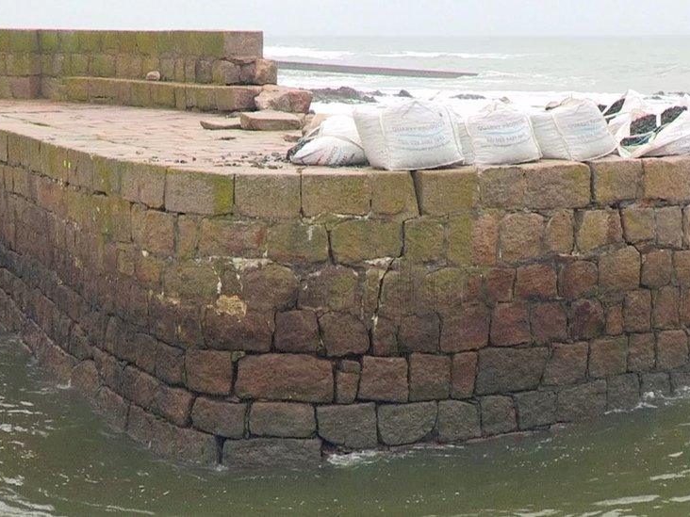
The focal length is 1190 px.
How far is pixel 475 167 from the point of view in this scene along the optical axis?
715cm

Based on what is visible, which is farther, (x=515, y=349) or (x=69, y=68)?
(x=69, y=68)

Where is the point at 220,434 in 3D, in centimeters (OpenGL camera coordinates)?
(-72, -102, -685)

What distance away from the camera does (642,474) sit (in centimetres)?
686

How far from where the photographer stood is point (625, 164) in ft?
24.7

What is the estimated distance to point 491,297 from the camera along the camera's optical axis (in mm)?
7188

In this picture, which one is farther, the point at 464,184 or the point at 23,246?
the point at 23,246

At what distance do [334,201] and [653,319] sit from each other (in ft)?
8.12

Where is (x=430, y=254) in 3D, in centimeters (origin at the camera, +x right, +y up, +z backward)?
(50, 2, -699)

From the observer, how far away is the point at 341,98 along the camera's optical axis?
35190mm

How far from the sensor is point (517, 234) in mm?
7190

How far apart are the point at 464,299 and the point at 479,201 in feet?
1.97

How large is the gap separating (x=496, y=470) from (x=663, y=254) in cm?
199

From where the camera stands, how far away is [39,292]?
31.4 ft

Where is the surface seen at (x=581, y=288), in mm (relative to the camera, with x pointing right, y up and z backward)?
(1491, -190, -7479)

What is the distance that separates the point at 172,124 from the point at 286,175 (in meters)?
4.72

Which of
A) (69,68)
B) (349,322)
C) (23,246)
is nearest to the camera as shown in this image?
(349,322)

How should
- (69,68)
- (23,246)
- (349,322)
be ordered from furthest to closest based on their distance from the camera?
(69,68) → (23,246) → (349,322)

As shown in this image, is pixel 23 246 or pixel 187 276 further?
pixel 23 246

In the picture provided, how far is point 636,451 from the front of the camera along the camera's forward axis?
7.18 m

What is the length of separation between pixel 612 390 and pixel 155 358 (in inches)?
116

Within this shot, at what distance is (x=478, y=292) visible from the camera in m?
7.14

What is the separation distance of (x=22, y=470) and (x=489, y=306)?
2.93 m
